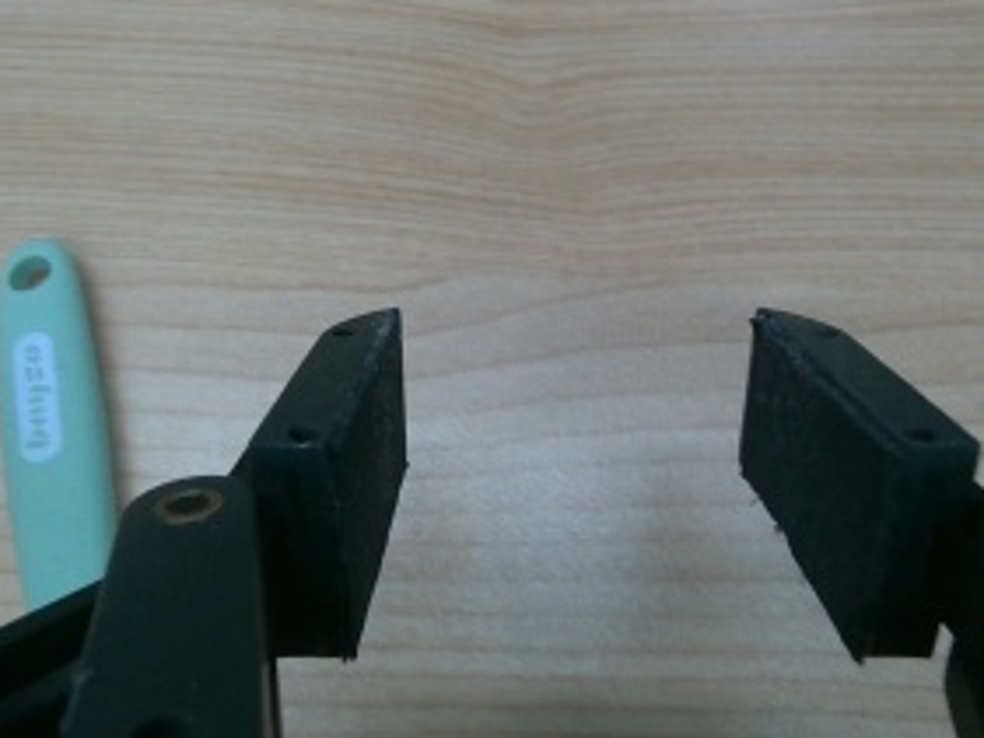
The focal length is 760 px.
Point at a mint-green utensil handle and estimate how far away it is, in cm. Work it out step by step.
Position in the image: (54, 414)
Edges: (0, 426), (104, 416)
Size in pixels = √((104 - 0)² + (426 - 416)²) = 104 px
Actual size ≈ 1.7 cm
Depth = focal length × actual size / size in pixels = 760 × 1.7 / 104 = 12.4 cm
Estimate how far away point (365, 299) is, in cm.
14.7
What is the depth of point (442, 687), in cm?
12.1
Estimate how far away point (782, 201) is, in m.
0.15
